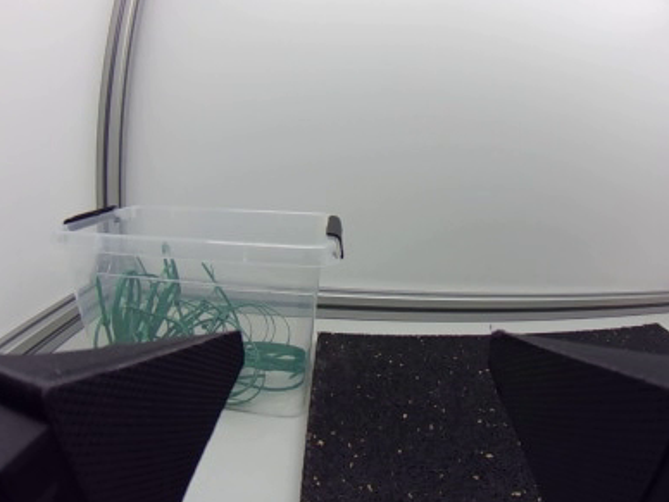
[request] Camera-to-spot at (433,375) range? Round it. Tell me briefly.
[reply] Estimated at 0.42 m.
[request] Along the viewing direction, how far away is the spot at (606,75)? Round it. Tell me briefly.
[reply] Depth: 0.55 m.
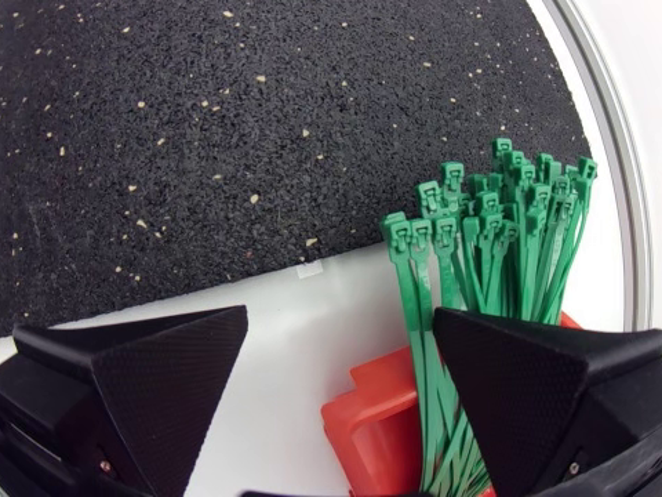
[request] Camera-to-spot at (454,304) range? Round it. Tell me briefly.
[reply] Estimated at 0.12 m.
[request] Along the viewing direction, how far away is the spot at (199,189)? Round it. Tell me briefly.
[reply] Depth: 0.15 m.
